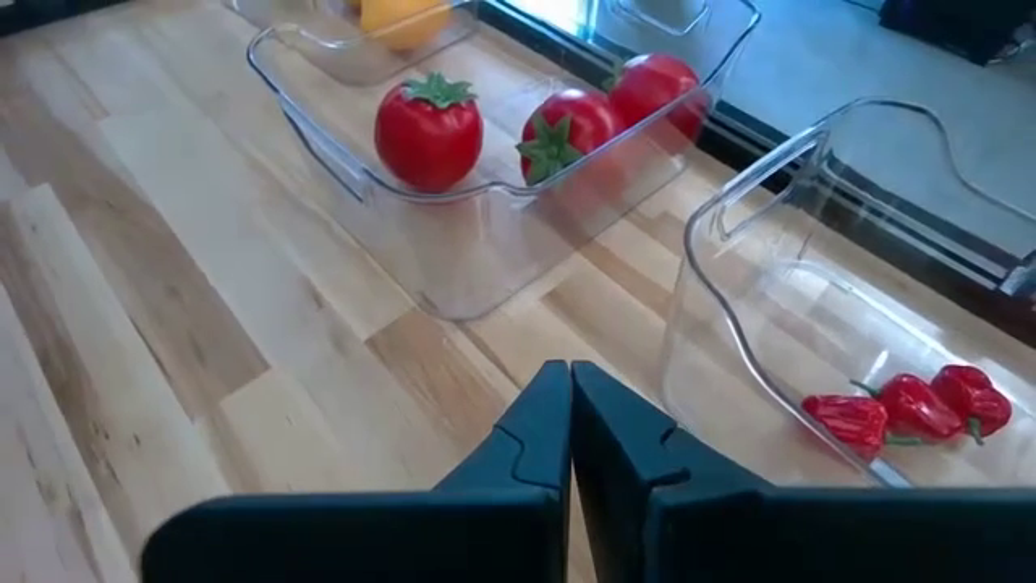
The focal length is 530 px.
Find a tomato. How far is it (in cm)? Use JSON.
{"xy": [429, 119], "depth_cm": 30.7}
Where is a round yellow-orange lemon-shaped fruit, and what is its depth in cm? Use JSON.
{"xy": [405, 33], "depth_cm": 44.6}
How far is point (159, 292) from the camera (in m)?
0.303
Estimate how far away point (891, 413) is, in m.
0.251
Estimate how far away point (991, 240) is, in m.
0.324
